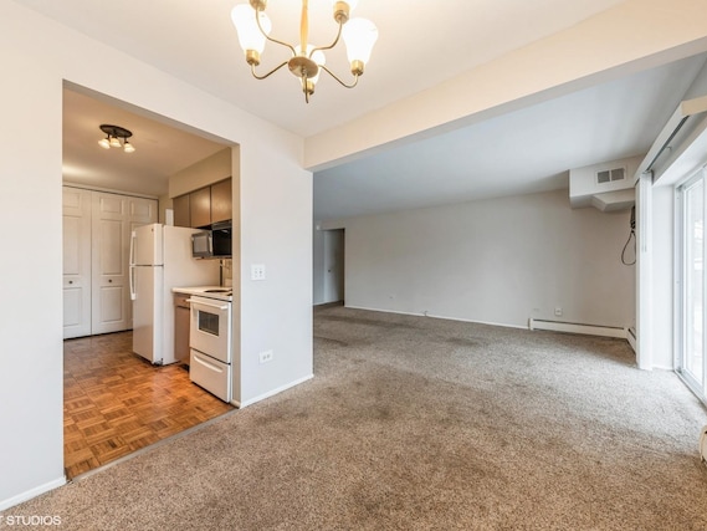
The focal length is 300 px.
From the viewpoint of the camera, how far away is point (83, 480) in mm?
1603

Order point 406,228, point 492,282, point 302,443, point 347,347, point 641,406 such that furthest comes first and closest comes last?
point 406,228 > point 492,282 > point 347,347 > point 641,406 > point 302,443

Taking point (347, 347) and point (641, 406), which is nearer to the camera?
point (641, 406)

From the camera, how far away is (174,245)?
11.6 ft

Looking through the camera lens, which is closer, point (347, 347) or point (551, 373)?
point (551, 373)

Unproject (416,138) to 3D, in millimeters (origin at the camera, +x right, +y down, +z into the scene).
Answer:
(477, -951, 2249)

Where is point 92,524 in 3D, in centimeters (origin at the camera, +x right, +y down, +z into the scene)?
(-114, 113, 133)

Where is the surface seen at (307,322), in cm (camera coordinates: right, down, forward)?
(-45, 56, 295)

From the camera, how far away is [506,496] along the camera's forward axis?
146 centimetres

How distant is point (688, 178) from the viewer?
2.78 m

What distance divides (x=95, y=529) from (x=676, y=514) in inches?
102

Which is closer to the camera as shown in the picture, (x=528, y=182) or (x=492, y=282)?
(x=528, y=182)

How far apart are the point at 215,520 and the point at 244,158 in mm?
2271

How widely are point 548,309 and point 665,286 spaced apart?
6.48 ft

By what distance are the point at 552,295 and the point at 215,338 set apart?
512 cm

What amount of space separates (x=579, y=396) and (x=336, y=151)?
3006mm

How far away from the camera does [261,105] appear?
2.33 metres

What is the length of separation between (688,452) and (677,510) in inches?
26.5

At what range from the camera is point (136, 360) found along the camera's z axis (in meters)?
3.61

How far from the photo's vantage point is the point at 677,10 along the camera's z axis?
130cm

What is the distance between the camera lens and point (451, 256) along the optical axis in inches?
240

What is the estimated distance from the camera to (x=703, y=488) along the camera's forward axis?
4.94 feet

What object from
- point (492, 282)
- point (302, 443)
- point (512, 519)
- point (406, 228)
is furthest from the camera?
point (406, 228)
